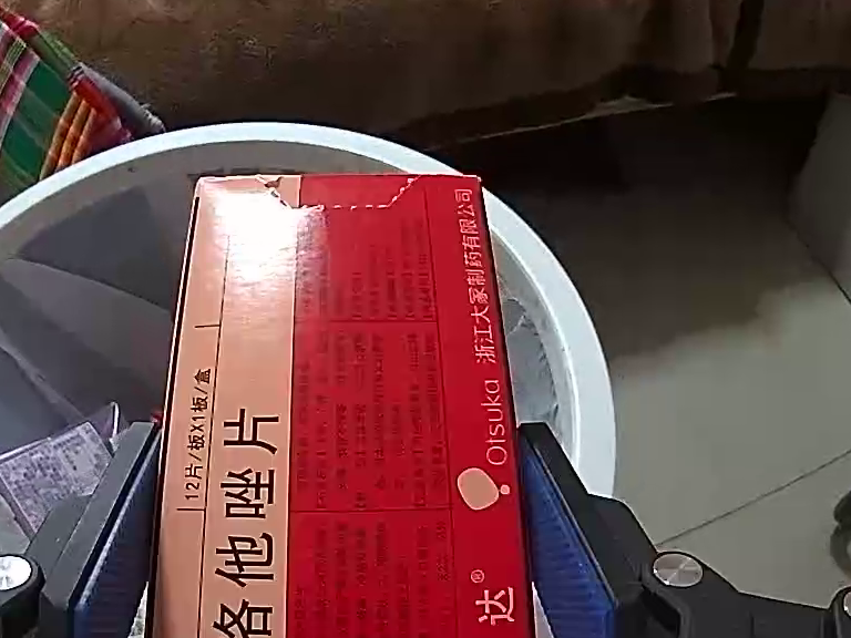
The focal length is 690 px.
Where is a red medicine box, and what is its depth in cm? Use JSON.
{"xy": [338, 573], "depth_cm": 9.4}
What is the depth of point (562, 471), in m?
0.10
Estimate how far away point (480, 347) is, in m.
0.12
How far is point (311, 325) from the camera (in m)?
0.12
